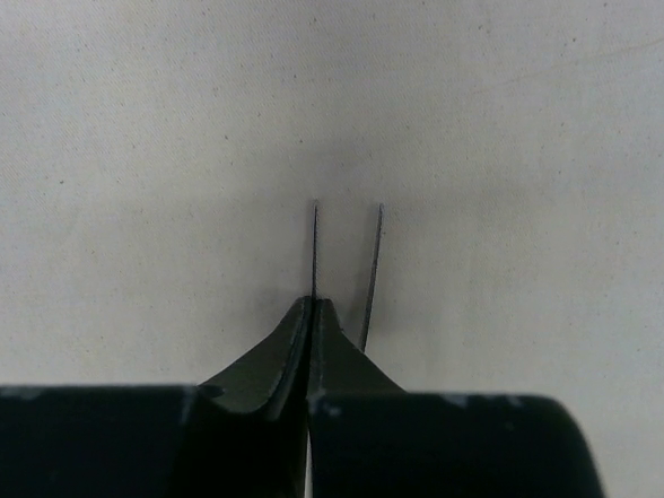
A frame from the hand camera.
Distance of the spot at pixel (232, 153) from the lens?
12.8 cm.
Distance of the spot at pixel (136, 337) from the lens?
15.0 cm.
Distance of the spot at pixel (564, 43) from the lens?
11.9 cm.
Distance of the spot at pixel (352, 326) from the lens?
15.0 cm.
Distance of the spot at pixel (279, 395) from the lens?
7.1 cm.
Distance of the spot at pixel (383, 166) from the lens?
13.1 cm.
